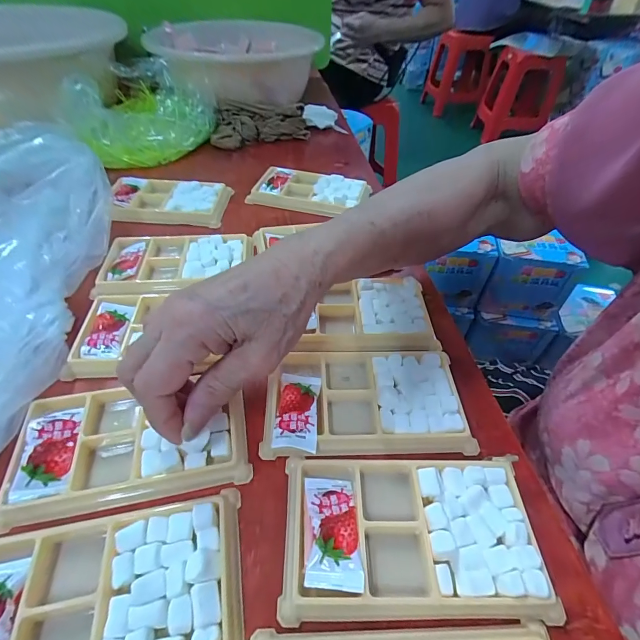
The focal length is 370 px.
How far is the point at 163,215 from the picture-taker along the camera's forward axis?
398 millimetres

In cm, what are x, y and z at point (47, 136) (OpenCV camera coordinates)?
(-28.1, -18.9, 38.3)

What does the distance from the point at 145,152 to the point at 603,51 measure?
103.60 inches

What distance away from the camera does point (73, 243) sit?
1.024 ft

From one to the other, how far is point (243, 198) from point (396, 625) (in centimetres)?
41.6

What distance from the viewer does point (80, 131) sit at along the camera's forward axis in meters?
0.463

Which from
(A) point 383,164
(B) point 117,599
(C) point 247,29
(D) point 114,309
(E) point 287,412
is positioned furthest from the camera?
(A) point 383,164

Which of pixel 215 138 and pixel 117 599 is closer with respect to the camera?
pixel 117 599

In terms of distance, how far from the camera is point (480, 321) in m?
0.727

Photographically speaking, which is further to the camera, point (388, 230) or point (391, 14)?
point (391, 14)

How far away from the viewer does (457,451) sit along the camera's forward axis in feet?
0.782

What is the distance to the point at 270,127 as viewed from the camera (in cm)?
54.2

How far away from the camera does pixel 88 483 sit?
21.8 cm

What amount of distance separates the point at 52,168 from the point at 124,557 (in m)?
0.356

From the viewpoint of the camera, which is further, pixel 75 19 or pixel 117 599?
pixel 75 19

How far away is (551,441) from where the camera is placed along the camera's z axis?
28.0 cm

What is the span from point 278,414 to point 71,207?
0.287 meters

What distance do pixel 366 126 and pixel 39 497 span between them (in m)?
1.057

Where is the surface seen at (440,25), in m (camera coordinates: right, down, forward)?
(0.362, -0.887, 1.114)

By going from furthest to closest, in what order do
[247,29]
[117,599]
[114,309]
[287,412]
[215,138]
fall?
1. [247,29]
2. [215,138]
3. [114,309]
4. [287,412]
5. [117,599]

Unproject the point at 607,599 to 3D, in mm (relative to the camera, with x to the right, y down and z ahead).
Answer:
(176, 171, 227)

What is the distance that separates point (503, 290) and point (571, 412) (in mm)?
474

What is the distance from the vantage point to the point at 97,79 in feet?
1.636
